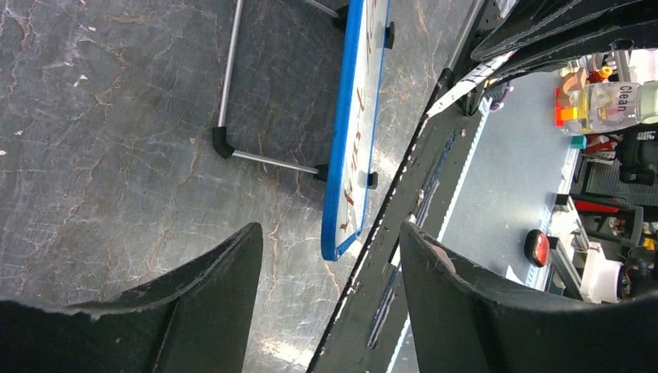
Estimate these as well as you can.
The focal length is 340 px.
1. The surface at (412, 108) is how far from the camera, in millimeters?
It's about 422 millimeters away.
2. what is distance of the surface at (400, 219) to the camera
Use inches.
It's 16.4 inches away.
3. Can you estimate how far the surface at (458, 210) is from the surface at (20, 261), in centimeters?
Approximately 48.1 centimeters.
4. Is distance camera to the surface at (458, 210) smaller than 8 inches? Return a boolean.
false
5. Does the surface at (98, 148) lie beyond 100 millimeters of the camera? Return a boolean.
true
